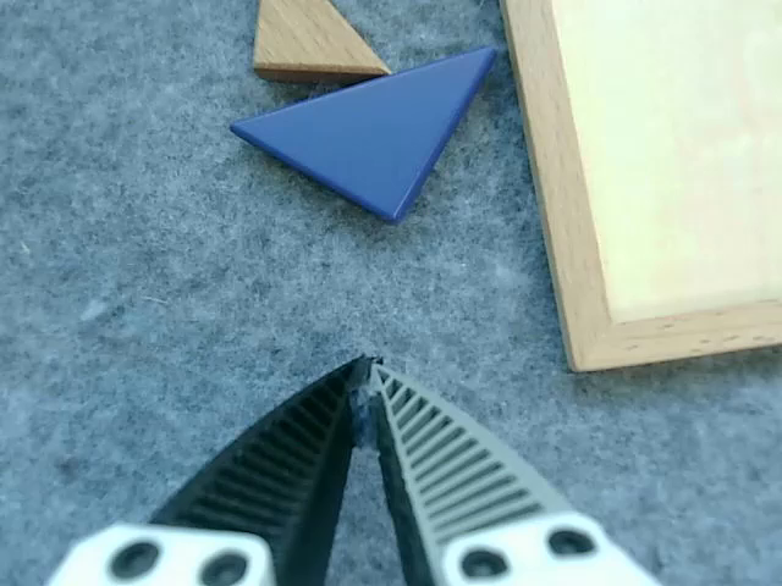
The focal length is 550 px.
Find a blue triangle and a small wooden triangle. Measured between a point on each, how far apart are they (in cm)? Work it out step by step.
Blue triangle: at (370, 139), depth: about 12.7 cm
Small wooden triangle: at (306, 42), depth: about 13.2 cm
Gap across the image: about 2.9 cm
Depth gap = 13.2 - 12.7 = 0.5 cm
Distance = sqrt(gap across the image^2 + depth gap^2) = sqrt(2.9^2 + 0.5^2) = 2.9 cm
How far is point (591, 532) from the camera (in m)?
0.075
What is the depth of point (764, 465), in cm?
12.2
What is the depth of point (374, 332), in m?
0.134
